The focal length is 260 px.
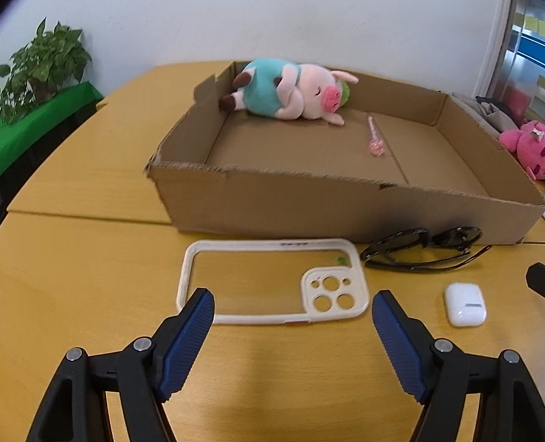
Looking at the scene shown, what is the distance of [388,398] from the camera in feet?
0.45

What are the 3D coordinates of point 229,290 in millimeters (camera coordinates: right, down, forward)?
(-34, 55, 198)

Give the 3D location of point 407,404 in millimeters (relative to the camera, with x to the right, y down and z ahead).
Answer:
(94, 132, 131)

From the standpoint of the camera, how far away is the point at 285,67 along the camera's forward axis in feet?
1.09

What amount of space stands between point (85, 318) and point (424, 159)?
1.537 feet

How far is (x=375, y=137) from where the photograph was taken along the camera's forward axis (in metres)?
0.36

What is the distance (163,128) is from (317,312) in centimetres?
36.6

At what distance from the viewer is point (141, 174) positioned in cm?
29.6

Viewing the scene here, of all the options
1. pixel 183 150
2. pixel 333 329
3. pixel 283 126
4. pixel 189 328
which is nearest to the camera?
pixel 189 328

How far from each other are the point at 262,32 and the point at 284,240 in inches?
31.57

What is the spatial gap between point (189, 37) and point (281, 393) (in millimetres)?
989

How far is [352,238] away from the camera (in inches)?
8.75

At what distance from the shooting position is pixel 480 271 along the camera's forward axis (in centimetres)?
21.1

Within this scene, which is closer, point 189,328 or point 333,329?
point 189,328

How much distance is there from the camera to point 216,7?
0.63m

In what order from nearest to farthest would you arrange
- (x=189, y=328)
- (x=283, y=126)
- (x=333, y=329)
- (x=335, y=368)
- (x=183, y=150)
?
(x=189, y=328) → (x=335, y=368) → (x=333, y=329) → (x=183, y=150) → (x=283, y=126)

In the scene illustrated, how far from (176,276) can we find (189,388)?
0.09 m

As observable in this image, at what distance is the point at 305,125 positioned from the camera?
0.38m

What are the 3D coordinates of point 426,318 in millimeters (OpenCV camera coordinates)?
(129, 83, 179)

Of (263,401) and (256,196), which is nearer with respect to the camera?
(263,401)

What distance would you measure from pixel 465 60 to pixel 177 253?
44.75 inches

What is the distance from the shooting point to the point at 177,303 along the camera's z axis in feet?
0.60
